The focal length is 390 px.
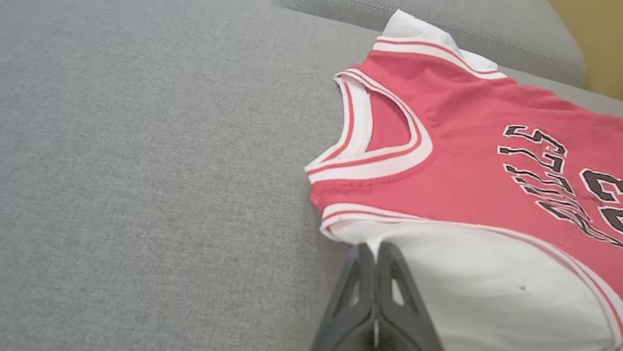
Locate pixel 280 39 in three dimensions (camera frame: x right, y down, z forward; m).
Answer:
(-0.027, -0.127, 0.394)

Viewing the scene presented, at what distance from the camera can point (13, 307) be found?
0.20 metres

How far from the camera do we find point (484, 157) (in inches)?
11.24

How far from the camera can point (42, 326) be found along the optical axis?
0.626 feet

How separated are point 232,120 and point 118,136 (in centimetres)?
7.2

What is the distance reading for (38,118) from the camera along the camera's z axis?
277mm

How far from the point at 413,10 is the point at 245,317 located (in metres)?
0.57

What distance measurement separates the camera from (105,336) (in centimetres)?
19.1

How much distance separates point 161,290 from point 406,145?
184 millimetres

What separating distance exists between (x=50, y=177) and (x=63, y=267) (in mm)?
62

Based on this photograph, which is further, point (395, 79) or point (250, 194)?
point (395, 79)

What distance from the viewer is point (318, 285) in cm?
21.8

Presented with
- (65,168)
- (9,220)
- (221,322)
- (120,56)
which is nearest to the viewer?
(221,322)

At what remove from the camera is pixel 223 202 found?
0.808ft

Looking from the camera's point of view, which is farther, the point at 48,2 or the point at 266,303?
the point at 48,2

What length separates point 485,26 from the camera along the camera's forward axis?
63.5 centimetres

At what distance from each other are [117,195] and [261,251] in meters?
0.09

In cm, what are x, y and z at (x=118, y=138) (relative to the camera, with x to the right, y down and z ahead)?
(-12.0, -2.2, 27.1)

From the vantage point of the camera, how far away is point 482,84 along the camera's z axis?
36.4cm

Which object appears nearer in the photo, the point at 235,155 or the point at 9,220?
the point at 9,220

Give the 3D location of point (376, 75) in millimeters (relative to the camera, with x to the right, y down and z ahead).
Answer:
(59, -90, 361)

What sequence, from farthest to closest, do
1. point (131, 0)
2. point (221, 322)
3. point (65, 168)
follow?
1. point (131, 0)
2. point (65, 168)
3. point (221, 322)

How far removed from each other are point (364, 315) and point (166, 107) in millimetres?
259
